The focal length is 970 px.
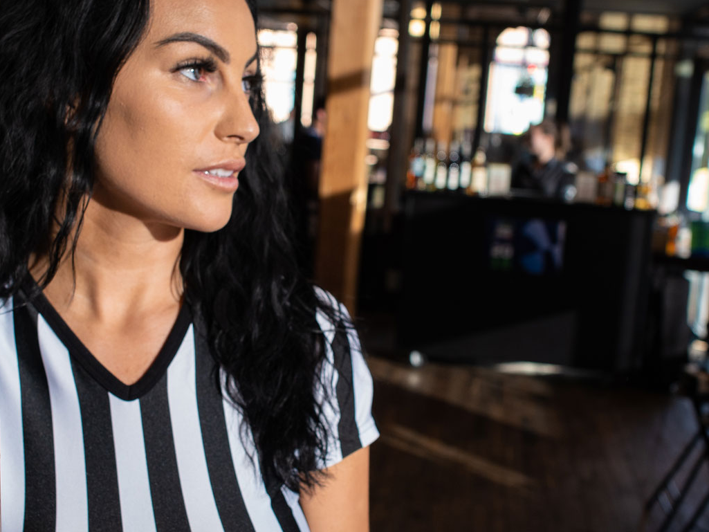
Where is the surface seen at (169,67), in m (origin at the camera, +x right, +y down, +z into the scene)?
(-0.18, -0.20, 0.98)

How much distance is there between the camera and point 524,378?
20.8 ft

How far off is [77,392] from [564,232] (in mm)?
5470

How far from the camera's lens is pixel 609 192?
6.34 meters

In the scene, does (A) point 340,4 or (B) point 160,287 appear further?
(A) point 340,4

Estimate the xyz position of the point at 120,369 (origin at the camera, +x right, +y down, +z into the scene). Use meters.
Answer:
(-0.26, 0.11, 1.06)

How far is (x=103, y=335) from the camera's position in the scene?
1.08 metres

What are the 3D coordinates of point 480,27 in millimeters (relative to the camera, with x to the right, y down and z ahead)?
(1235, -2331, 9548)

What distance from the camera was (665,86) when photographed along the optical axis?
9601 mm

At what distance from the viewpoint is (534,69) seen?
31.3 ft

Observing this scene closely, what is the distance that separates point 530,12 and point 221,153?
9827mm

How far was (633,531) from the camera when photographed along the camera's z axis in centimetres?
394

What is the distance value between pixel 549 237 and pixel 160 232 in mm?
5356

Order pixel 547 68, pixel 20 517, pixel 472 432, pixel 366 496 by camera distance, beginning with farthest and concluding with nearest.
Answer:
pixel 547 68 → pixel 472 432 → pixel 366 496 → pixel 20 517

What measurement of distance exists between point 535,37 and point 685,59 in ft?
4.82

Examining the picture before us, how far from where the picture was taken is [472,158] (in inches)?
267

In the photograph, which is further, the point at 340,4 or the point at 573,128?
the point at 573,128

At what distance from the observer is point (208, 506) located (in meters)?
1.03

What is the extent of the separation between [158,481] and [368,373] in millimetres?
323

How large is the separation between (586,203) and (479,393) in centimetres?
143

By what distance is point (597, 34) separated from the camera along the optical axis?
942cm

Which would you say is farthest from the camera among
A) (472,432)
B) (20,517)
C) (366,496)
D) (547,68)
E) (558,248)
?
(547,68)

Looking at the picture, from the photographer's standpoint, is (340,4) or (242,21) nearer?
(242,21)
